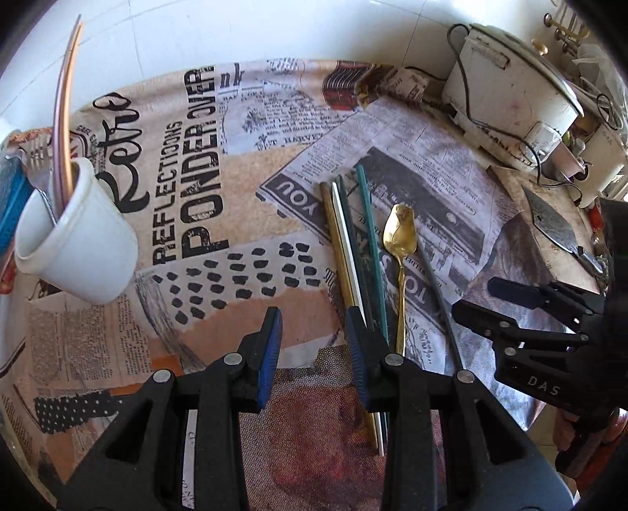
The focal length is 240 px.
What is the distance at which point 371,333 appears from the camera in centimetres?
9.7

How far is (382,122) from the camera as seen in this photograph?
0.298 meters

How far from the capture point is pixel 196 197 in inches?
7.98

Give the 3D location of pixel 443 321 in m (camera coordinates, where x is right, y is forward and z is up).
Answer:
(0.111, 0.181, -0.059)

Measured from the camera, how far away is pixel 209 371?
71 millimetres

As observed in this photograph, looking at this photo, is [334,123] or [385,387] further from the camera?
[334,123]

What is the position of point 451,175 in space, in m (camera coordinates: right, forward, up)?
(0.181, 0.271, 0.103)

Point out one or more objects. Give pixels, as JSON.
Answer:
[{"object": "white cup", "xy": [79, 244]}, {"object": "white rice cooker", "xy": [510, 79]}]

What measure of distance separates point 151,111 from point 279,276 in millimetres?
321

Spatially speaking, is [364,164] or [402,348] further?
[364,164]

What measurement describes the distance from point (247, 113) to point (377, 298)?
273mm

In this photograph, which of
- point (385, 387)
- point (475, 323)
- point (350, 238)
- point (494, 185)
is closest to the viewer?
point (385, 387)

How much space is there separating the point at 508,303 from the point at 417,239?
5.39 inches

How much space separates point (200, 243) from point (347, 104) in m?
0.286

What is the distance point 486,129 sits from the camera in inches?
10.90

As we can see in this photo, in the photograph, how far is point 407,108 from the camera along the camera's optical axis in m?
0.338

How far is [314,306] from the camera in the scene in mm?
175

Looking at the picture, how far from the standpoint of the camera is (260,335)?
9.6 cm
